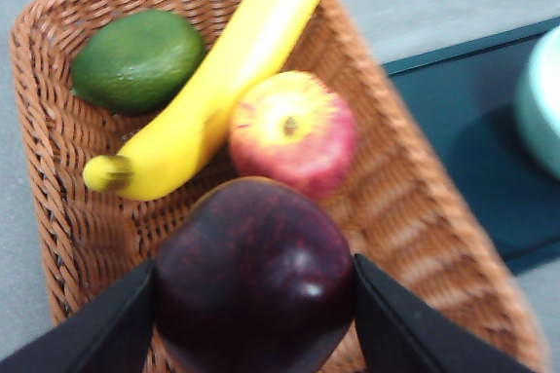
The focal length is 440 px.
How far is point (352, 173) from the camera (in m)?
0.27
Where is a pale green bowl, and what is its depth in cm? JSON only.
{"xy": [537, 98], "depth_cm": 26.2}
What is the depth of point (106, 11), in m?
0.28
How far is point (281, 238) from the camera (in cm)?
10.0
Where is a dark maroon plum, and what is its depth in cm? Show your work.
Position in the image: (253, 275)
Opposite edges: (177, 231), (330, 353)
Span in pixels = √((330 - 177)² + (353 - 231)²) = 196 px
Actual span ≈ 4.6 cm
Distance from the camera = focal length · actual span / span in pixels = 440 · 4.6 / 196 = 10.3 cm
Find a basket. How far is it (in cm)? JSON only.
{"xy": [398, 210], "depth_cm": 23.8}
